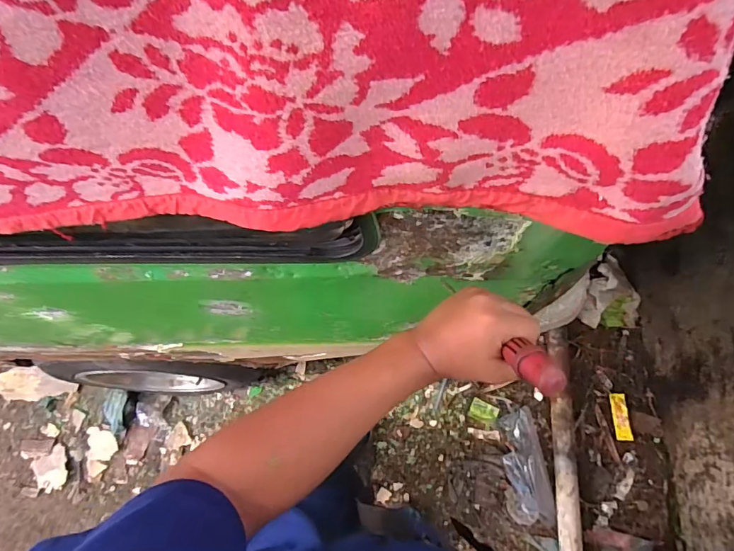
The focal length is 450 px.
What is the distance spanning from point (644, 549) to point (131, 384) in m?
1.396

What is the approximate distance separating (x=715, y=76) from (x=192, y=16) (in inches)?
11.47

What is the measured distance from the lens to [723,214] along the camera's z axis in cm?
104.3

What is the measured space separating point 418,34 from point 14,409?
1.690m

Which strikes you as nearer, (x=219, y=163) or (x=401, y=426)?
(x=219, y=163)

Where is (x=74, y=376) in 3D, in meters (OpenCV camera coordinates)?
(-0.709, 0.245, 1.090)

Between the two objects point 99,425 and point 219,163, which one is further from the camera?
point 99,425

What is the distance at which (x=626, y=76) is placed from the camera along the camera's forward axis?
9.88 inches

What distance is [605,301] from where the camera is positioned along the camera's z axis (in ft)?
4.489

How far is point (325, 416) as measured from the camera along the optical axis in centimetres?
37.5

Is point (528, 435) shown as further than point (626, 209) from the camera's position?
Yes

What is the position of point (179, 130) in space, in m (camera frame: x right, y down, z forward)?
(-0.138, -0.107, 0.331)

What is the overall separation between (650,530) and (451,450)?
52.7 cm

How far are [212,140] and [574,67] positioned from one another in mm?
243

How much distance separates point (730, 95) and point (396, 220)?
3.437 ft

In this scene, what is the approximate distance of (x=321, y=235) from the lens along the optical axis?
1.568 ft

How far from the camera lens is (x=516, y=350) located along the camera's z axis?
343 millimetres

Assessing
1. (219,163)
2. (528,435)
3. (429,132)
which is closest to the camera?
(429,132)

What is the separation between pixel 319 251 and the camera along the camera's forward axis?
483 mm

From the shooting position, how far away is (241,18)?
0.240 meters

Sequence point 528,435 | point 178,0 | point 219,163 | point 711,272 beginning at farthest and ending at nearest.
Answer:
point 528,435
point 711,272
point 219,163
point 178,0

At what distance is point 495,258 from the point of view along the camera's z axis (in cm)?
46.2

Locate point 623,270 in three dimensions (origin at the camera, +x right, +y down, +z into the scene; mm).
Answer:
(769, -16, 1346)
